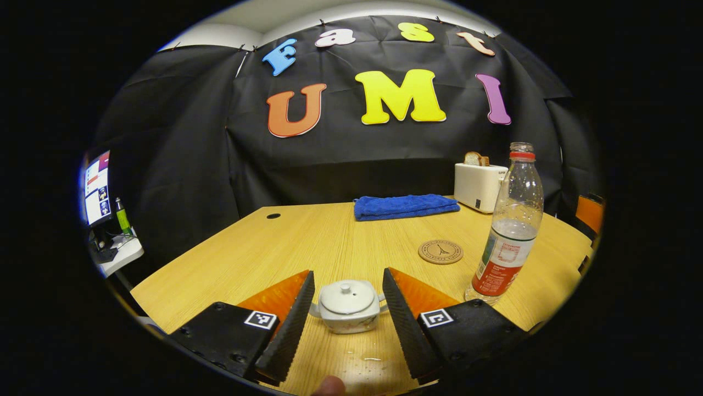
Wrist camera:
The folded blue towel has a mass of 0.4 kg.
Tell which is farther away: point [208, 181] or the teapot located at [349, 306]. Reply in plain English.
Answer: Of point [208, 181] and the teapot located at [349, 306], the camera is farther from point [208, 181].
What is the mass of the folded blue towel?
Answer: The folded blue towel has a mass of 0.4 kg.
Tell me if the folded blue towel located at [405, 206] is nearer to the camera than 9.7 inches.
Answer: no
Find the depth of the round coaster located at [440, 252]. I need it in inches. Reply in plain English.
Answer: The camera is separated from the round coaster located at [440, 252] by 11.2 inches.
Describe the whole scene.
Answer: A light wooden table stands in front of a black curtain decorated with colourful letters. On the table are a white lidded pot, a round coaster, a folded blue towel, a bottle with a red cap and a white toaster with bread in it. Two orange and black gripper jaws reach in from the bottom of the view, on either side of the pot.
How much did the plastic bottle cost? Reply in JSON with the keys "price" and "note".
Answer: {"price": null, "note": "The bottle's price can't be told from the photo."}
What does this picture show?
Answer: A fisheye view shows a gripper's two jaws on either side of a small white lidded pot on a wooden table, with a bottle, a toaster and a blue towel nearby.
